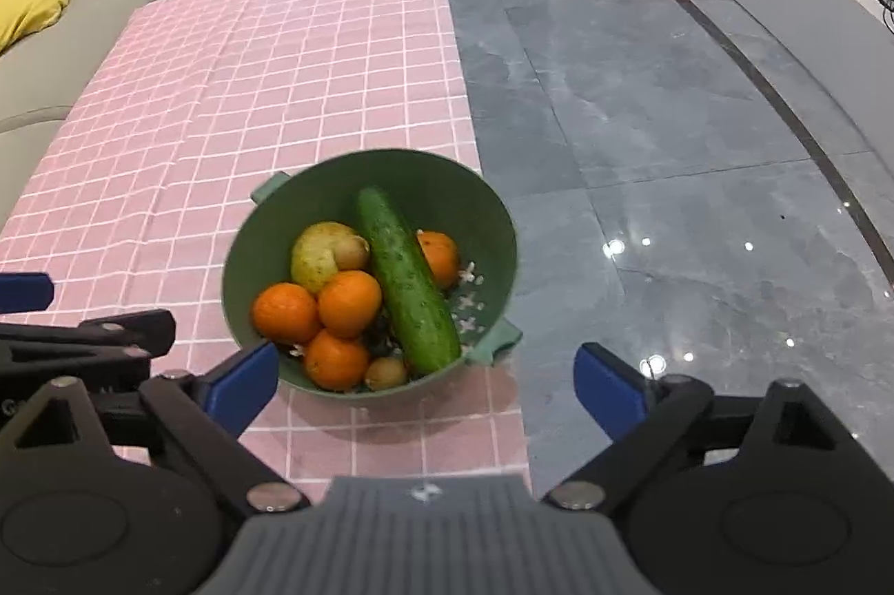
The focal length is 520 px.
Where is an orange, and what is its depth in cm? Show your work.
Pixel: (283, 313)
Endpoints: (286, 282), (286, 343)
Size in pixels = 343 - 282 = 61 px
Real size ~ 4.1 cm
Distance from the camera = focal length * real size / size in pixels = 520 * 4.1 / 61 = 35.0 cm
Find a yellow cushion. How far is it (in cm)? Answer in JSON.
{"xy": [23, 14], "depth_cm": 95.7}
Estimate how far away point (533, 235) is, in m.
0.949
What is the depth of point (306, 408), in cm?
34.9
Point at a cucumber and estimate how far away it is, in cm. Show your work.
Pixel: (421, 319)
Endpoints: (381, 286), (429, 269)
Size in pixels = sqrt((429 - 381)**2 + (286 - 269)**2) = 51 px
Real size ~ 3.3 cm
Distance from the camera = focal length * real size / size in pixels = 520 * 3.3 / 51 = 33.6 cm
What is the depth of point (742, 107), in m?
1.115
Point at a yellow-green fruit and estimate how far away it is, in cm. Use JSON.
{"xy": [314, 251], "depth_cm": 36.1}
